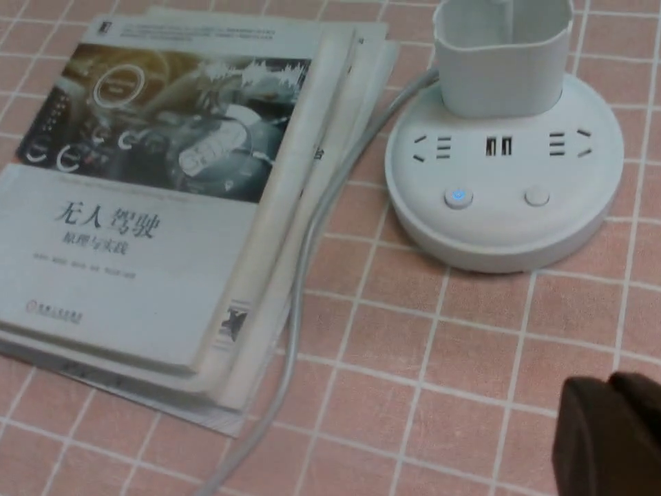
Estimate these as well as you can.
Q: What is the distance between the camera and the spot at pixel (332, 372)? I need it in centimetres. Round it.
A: Looks like 35 cm.
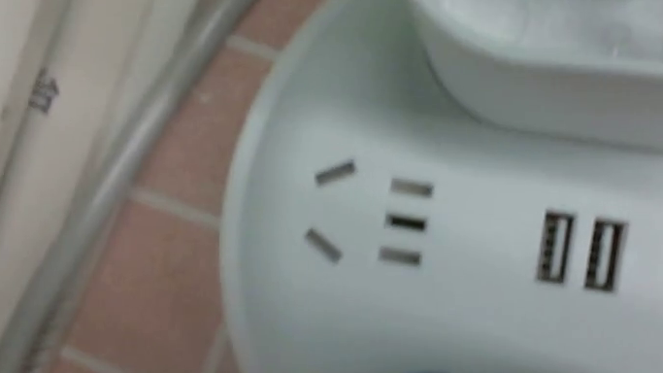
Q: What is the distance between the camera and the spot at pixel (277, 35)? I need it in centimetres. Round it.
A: Looks like 20 cm.
